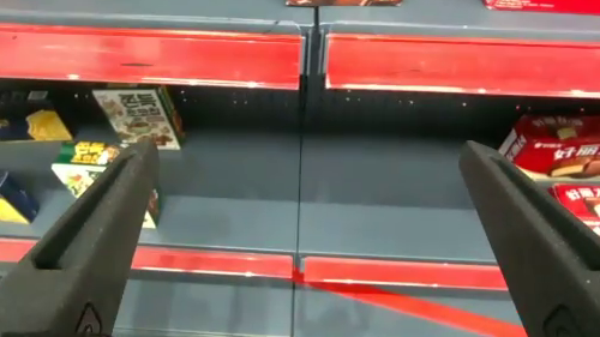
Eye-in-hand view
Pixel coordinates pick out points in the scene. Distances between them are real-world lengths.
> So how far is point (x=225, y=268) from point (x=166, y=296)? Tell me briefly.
About 0.400 meters, straight-line.
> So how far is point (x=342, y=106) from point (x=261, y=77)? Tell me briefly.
About 0.459 meters, straight-line.
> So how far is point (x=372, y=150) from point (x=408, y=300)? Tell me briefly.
About 0.427 meters, straight-line.
